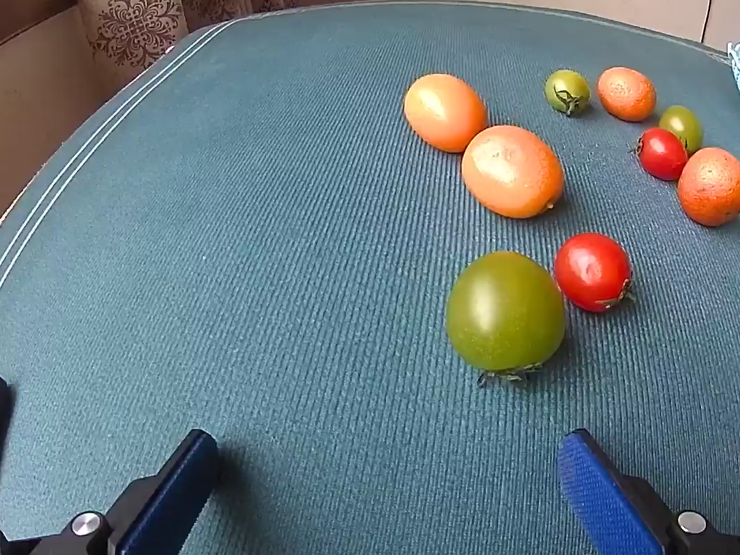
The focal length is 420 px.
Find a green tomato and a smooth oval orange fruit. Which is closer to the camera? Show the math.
Green tomato: pixel (504, 309), depth ≈ 10.9 cm
Smooth oval orange fruit: pixel (508, 168), depth ≈ 14.8 cm
Compare the depths: 10.9 < 14.8
Closer to the camera: green tomato
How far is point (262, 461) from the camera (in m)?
0.115
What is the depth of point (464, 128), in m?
0.176
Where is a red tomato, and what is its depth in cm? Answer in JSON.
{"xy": [591, 263], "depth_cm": 12.7}
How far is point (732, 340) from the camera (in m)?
0.127
